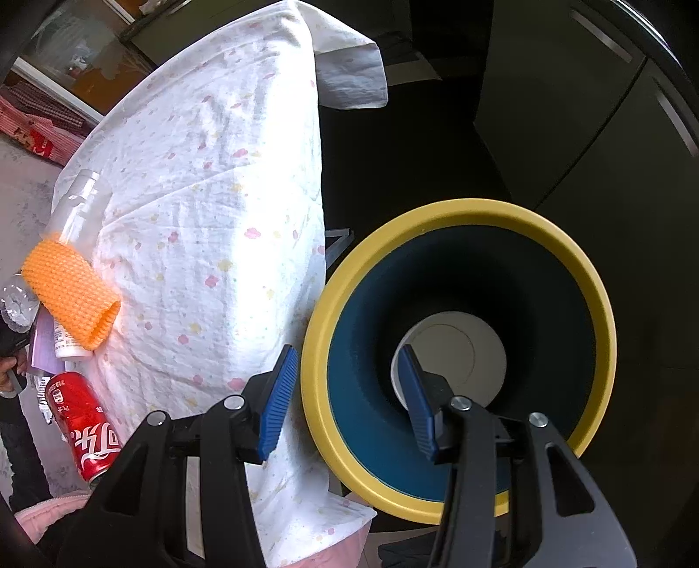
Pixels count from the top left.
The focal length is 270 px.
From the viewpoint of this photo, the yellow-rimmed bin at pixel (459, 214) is 16 cm away.
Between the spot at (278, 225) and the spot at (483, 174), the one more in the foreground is the spot at (278, 225).
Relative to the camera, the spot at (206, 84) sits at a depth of 18 cm.
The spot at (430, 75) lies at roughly 86 cm from the camera.
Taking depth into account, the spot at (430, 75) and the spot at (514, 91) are 62 cm apart.
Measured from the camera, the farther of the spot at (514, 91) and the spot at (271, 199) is the spot at (514, 91).
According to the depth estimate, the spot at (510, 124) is 52 cm from the camera.
